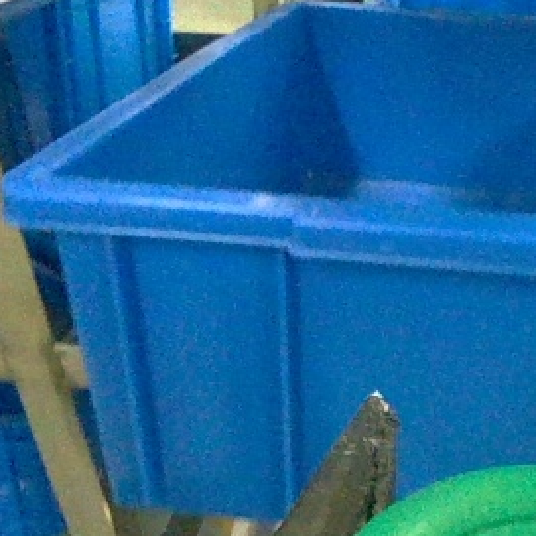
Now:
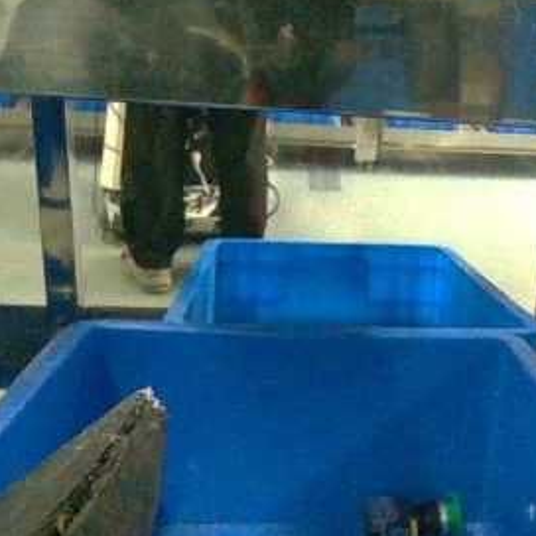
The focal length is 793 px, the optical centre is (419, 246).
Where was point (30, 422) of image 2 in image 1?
[263, 49]
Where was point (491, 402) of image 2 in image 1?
out of view
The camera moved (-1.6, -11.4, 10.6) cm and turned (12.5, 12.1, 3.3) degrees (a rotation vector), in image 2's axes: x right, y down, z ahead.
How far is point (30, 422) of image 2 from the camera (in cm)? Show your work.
In image 1: (263, 49)
Lens distortion: small
Corrected for the turn = (263, 49) rotated by (-12.5, -12.1, -3.3) degrees = (79, 234)
Shift in y = 234 − 422 = -188 px
Pixels from centre = 234 − 246 = -12 px
Depth = (focal length × move down − pixels from centre × move ahead) / shift = (793 × (-11.4) − (-12) × 10.6) / (-188) = (-9040.2 − (-127.2)) / (-188) = -8913 / (-188) = 47.4 cm
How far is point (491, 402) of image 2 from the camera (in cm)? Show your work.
In image 1: out of view, so can't triangulate
Estimated depth ≈ 64.1 cm
